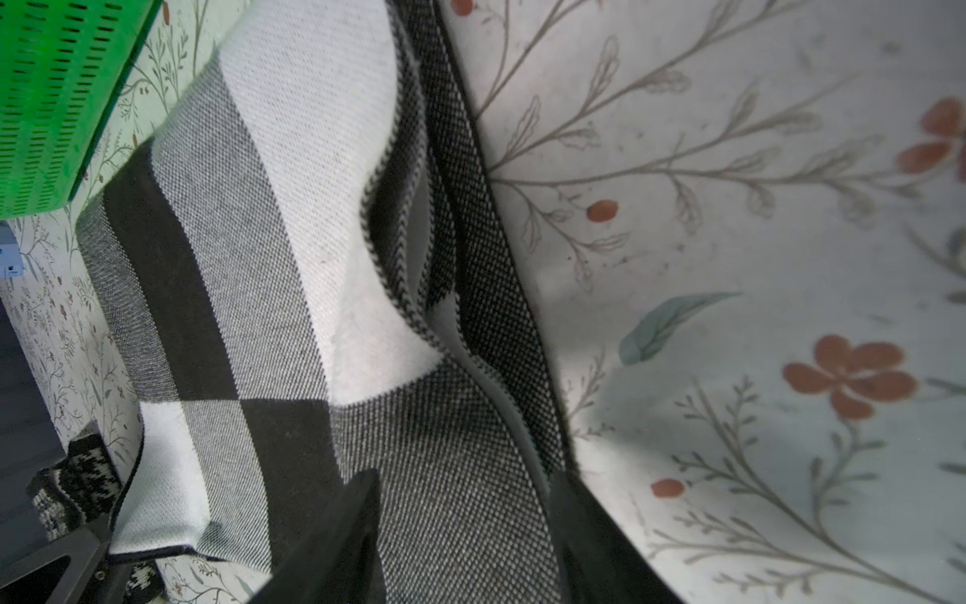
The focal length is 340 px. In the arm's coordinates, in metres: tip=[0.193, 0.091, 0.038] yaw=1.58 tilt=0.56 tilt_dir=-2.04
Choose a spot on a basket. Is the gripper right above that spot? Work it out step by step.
Basket: pixel (72, 43)
Where the gripper would land: (488, 467)
Gap right in the image ≈ -0.231 m
Gap up in the image ≈ 0.150 m
Image right, in the arm's axes = (cos(yaw), sin(yaw)) = (cos(1.58), sin(1.58)) = (-0.009, 1.000)
Image up, in the arm's axes = (-sin(yaw), cos(yaw)) = (-1.000, -0.009)
Move = gap right * image right + gap up * image up = -0.231 * (-0.009, 1.000) + 0.150 * (-1.000, -0.009) = (-0.148, -0.232) m
New position = tip + move = (0.193, 0.091) + (-0.148, -0.232) = (0.045, -0.141) m
Distance to move = sqrt((-0.148)^2 + (-0.232)^2) = 0.275 m
Lined up (within 0.02 m)? 0.275 >= 0.02, so no
